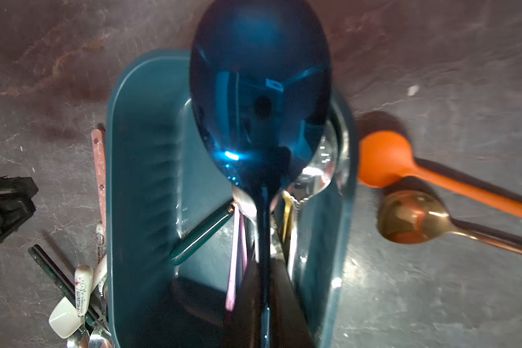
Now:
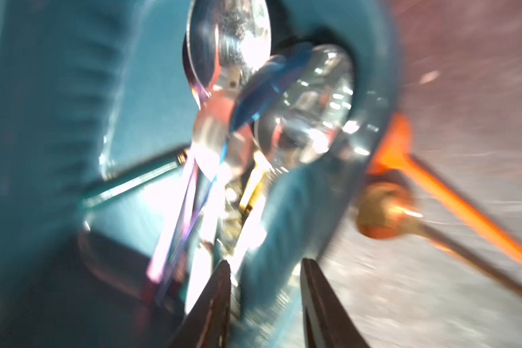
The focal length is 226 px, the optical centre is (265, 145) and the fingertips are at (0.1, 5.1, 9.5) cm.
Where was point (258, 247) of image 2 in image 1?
[305, 267]
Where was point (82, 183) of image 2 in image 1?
[168, 242]
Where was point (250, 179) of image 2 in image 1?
[284, 214]
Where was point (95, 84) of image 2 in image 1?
[165, 171]
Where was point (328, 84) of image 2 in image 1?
[313, 139]
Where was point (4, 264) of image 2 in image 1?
[132, 306]
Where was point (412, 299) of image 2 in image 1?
[474, 298]
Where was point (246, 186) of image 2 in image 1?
[283, 220]
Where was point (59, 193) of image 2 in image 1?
[155, 251]
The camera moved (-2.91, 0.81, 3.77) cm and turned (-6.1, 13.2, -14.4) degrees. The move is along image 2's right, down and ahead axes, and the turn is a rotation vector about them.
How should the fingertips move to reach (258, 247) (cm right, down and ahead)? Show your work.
In image 1: (305, 267)
Lens distortion: small
Without the rotation = (305, 267) rotated by (6.1, -13.2, 14.4) degrees = (225, 237)
Disparity in x = 225 - 258 = -33 px
Pixels from centre = 225 - 265 = -40 px
Depth = (focal length * move right - pixels from centre * move ahead) / disparity = (226 * (-2.91) - (-40) * 3.77) / (-33) = (-657.66 - (-150.8)) / (-33) = -506.86 / (-33) = 15.4 cm
Right of the camera ≈ -0.4 cm
Down from the camera ≈ 6.5 cm
Offset = (right, down, depth) - fingertips = (-0.4, 6.5, 15.4) - (0.1, 5.1, 9.5) = (-0.5, 1.4, 5.9) cm
Would the fingertips close on that exact spot? no
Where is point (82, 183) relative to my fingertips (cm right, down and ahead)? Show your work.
In image 1: (168, 242)
Lens distortion: small
Without the rotation = (168, 242) rotated by (6.1, -13.2, 14.4) degrees = (82, 190)
Disparity in y = 190 - 183 = 7 px, too small to triangulate
Estimated depth ≈ 16.0 cm
Right of the camera = (x - centre x) * depth / focal length = (82 - 265) * 16.0 / 226 = -13.0 cm
Down from the camera = (y - centre y) * depth / focal length = (183 - 145) * 16.0 / 226 = 2.7 cm
Offset = (right, down, depth) - fingertips = (-13.0, 2.7, 16.0) - (0.1, 5.1, 9.5) = (-13.1, -2.4, 6.5) cm
Would the fingertips close on that exact spot? no
